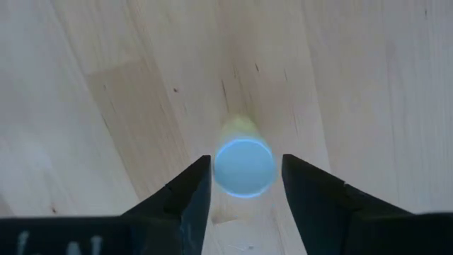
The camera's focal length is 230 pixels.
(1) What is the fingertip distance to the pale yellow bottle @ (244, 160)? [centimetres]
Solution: 1.0 centimetres
